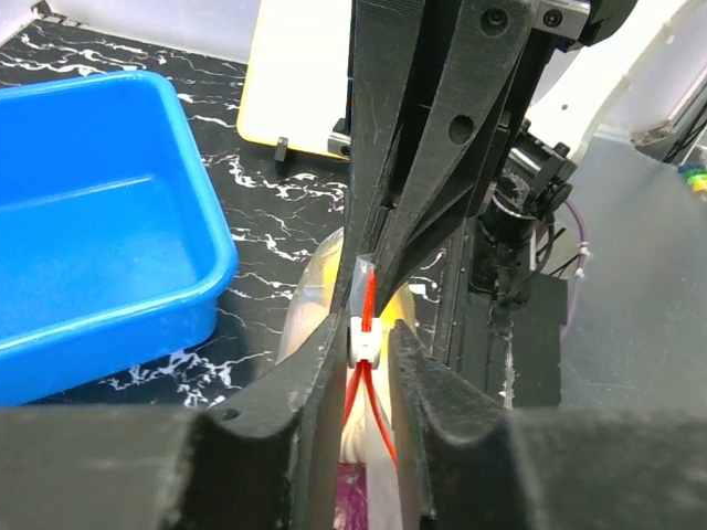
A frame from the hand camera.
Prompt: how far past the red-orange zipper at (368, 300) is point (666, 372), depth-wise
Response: Roughly 33.1 cm.

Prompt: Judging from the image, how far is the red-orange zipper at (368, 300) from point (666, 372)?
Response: Roughly 47.9 cm.

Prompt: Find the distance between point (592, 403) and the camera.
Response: Roughly 46.3 cm.

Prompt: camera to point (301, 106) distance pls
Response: Roughly 60.9 cm.

